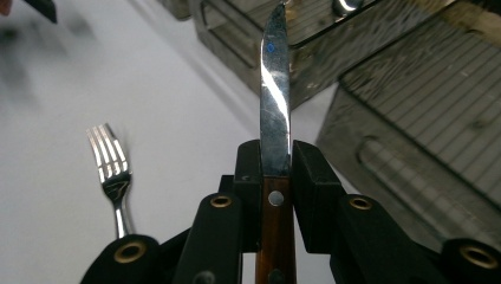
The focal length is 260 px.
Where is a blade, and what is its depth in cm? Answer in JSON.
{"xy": [275, 111], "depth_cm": 9.8}
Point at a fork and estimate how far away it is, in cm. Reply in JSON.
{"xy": [115, 174], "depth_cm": 20.7}
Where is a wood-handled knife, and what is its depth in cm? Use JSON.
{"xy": [275, 257], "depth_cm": 7.8}
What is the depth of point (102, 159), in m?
0.217
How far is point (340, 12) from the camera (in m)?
0.293
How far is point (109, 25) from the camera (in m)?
0.315
